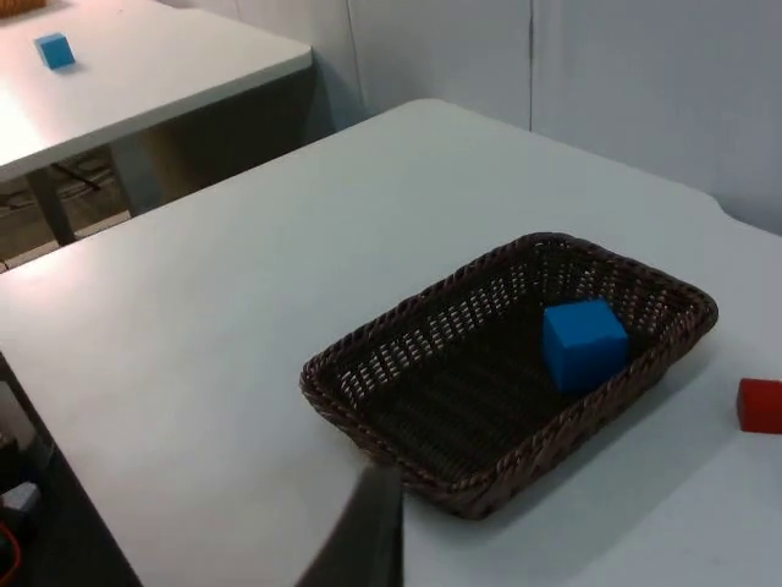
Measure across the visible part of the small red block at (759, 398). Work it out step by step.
True size ≈ 3.9 cm
Endpoints: (759, 379), (759, 432)
Size in the image = 432 − 379 = 53 px
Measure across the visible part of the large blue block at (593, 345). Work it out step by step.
True size ≈ 7.1 cm
Endpoints: (543, 353), (630, 340)
Size in the image = √((630 − 543)² + (353 − 340)²) = 88 px
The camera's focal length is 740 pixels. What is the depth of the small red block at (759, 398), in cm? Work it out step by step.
Distance from the camera = focal length × true size / size in the image = 740 × 3.9 / 53 = 54.5 cm
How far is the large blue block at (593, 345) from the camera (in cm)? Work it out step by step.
Distance from the camera = focal length × true size / size in the image = 740 × 7.1 / 88 = 59.7 cm
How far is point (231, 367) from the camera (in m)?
0.682
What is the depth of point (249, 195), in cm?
95.1
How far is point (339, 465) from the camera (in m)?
0.576
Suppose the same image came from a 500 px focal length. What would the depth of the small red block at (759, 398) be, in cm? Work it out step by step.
Distance from the camera = focal length × true size / size in the image = 500 × 3.9 / 53 = 36.8 cm
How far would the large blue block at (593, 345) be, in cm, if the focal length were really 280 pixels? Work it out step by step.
Distance from the camera = focal length × true size / size in the image = 280 × 7.1 / 88 = 22.6 cm
